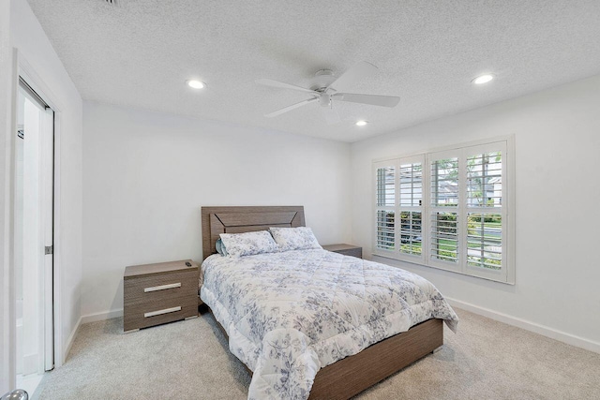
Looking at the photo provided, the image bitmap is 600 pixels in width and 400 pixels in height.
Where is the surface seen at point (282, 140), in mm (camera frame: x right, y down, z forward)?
(-282, -959, 4352)

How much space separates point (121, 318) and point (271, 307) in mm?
2344

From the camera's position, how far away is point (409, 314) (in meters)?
2.12

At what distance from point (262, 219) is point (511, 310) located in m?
3.21

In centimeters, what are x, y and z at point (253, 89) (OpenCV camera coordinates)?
(-47, -112, 271)

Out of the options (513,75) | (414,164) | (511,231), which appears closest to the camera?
(513,75)

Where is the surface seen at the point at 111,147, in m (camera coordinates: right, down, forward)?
(-2.20, -0.61, 3.12)

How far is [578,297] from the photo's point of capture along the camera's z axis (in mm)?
2510

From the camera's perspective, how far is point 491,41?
6.32ft

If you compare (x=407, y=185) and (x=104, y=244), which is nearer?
(x=104, y=244)

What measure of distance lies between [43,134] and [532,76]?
418 centimetres

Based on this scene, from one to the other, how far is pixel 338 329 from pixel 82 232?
296 cm

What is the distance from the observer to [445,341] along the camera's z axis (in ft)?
8.38

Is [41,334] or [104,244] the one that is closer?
[41,334]

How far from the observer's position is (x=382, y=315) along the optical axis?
1996 mm

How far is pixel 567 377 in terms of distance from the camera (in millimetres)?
2041

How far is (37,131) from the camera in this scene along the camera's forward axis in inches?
83.2

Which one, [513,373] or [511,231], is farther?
[511,231]

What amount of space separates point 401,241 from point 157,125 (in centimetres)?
378

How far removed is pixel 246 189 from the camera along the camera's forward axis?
4008 millimetres

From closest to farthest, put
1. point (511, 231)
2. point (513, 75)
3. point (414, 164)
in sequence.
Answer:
1. point (513, 75)
2. point (511, 231)
3. point (414, 164)

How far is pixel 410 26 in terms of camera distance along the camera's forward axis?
5.80 ft

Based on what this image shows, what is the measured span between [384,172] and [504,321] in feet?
8.11
